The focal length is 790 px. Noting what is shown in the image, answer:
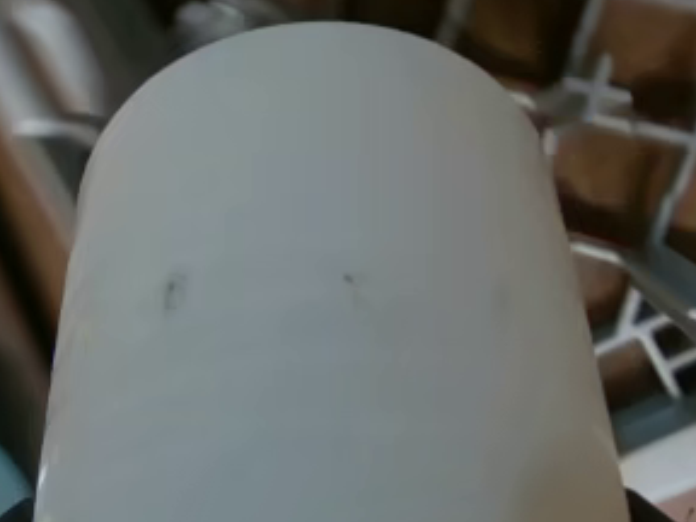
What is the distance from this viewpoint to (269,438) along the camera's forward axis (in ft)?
0.221

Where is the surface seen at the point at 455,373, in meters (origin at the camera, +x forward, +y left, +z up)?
(0.073, -0.010, -0.010)

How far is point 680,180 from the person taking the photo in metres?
0.236

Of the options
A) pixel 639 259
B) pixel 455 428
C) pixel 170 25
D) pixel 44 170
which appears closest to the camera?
pixel 455 428

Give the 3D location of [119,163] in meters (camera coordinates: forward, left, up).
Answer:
(0.094, 0.028, 0.012)

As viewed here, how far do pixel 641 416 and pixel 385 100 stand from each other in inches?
7.37

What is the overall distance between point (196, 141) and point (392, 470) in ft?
0.142

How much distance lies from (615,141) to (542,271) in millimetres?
166

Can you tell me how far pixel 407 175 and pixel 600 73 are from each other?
0.171 meters

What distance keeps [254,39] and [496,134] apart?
0.032 m

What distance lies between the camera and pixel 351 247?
0.253 ft

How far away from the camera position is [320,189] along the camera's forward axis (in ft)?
0.264

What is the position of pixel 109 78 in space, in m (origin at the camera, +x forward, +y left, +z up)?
(0.203, 0.062, 0.048)

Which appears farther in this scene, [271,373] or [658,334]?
[658,334]

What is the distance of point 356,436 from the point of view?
0.068 metres

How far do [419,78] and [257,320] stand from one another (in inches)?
1.47

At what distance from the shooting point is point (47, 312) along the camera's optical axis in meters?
0.280

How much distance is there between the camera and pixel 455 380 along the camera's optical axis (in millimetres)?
73

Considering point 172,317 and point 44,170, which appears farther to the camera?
point 44,170

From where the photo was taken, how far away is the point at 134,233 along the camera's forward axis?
85 millimetres

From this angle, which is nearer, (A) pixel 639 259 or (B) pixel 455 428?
(B) pixel 455 428

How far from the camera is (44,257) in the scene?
0.279 meters

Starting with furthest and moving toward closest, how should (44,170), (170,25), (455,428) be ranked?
(170,25) → (44,170) → (455,428)
